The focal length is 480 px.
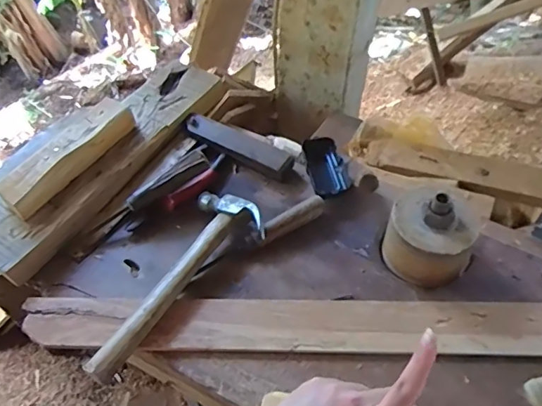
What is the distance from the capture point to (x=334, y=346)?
1.797ft

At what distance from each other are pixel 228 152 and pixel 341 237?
0.217 metres

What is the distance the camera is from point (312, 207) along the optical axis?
0.643 meters

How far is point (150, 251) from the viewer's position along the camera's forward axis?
645 millimetres

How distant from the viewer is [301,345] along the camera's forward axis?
0.550 metres

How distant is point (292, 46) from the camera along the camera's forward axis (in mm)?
898

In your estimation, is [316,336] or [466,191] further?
[466,191]

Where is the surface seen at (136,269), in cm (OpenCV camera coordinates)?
(-17.8, 8.8, 63.0)

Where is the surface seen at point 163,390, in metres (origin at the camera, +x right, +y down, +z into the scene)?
(-0.283, 0.492, 1.251)

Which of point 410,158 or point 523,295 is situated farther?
point 410,158

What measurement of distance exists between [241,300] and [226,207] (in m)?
0.127

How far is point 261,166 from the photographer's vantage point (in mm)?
705

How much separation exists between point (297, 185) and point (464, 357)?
311 mm

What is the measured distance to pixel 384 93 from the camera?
2603 mm

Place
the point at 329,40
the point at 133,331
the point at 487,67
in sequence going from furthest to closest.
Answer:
the point at 487,67, the point at 329,40, the point at 133,331

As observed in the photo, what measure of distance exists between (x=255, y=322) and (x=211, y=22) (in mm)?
687

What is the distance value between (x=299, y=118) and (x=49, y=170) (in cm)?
55.2

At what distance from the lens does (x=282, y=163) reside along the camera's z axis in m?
0.694

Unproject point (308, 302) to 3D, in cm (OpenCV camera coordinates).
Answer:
(4.5, 12.0, 58.1)

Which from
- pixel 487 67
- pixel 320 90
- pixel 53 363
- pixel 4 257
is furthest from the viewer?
pixel 487 67

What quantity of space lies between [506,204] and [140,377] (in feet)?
3.288

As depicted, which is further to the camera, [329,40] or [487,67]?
[487,67]

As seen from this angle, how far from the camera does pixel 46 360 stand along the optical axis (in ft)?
4.577
